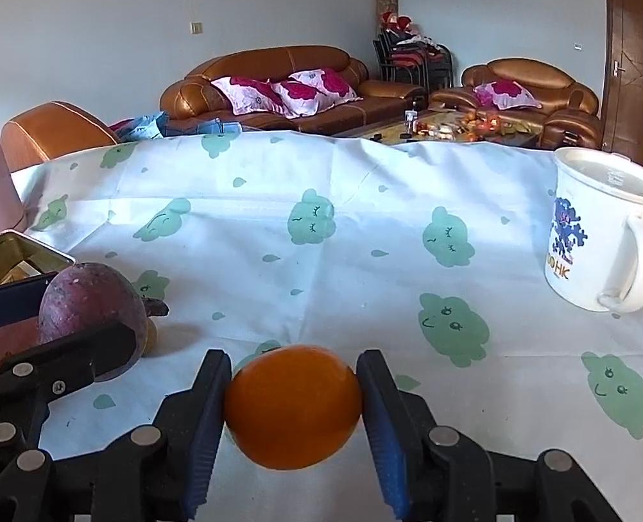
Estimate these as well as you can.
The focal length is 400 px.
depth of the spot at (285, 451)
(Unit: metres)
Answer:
0.096 metres.
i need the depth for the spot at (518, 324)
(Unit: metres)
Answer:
0.233 metres.
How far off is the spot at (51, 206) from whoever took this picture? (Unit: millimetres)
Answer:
405 millimetres.
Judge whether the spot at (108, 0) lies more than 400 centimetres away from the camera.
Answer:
No.
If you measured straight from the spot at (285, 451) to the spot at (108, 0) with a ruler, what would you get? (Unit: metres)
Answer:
2.885 metres.
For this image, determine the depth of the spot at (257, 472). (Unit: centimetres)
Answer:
15.6 centimetres.
